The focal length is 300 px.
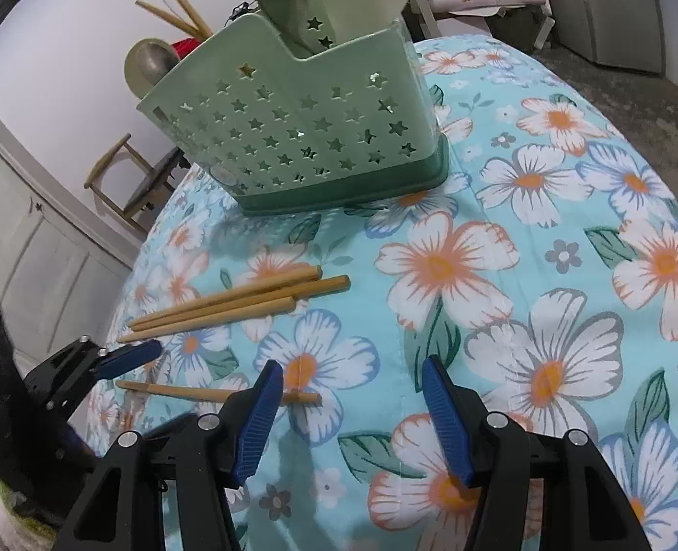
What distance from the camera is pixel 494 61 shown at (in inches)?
8.23

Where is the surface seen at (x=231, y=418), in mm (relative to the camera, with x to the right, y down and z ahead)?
(-33, 43, 78)

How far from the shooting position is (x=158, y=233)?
0.356 meters

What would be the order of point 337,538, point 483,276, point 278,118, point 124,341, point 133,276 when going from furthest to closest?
point 133,276 → point 124,341 → point 278,118 → point 483,276 → point 337,538

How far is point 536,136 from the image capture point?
14.2 centimetres

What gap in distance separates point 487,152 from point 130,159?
5.973ft

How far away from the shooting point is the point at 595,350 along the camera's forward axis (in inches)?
3.08

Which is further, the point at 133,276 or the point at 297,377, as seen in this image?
the point at 133,276

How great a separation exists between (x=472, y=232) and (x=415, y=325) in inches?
2.18

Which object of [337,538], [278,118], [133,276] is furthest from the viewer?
[133,276]

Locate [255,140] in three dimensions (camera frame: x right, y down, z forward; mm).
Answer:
(-52, -84, 165)

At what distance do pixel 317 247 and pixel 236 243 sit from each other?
0.278ft

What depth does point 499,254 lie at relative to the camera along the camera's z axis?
4.78 inches

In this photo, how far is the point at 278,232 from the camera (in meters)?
0.208

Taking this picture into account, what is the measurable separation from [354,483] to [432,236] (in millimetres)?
121

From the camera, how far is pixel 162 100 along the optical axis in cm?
13.8

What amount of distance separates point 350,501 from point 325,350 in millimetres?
71

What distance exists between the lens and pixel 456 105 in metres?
0.193

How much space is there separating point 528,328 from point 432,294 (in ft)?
0.151

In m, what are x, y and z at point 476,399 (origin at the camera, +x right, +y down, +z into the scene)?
(0.044, 0.040, 0.081)

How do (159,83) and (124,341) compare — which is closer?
(159,83)

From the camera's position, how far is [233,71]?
11.7 centimetres

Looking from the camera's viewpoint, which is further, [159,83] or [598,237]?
[159,83]
